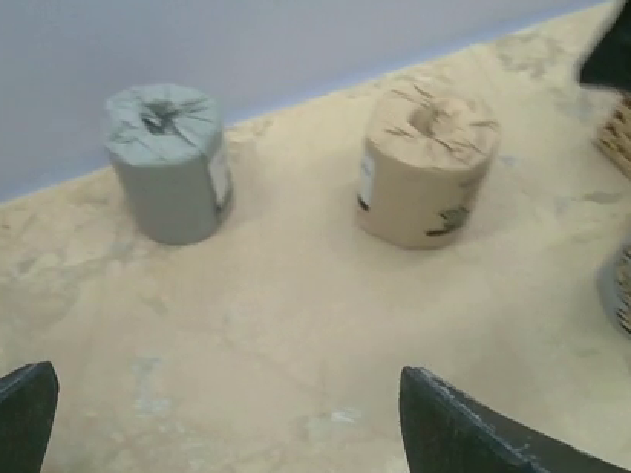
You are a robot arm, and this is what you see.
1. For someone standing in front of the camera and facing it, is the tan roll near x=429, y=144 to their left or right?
Left
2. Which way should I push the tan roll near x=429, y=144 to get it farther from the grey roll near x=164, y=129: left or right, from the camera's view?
Right
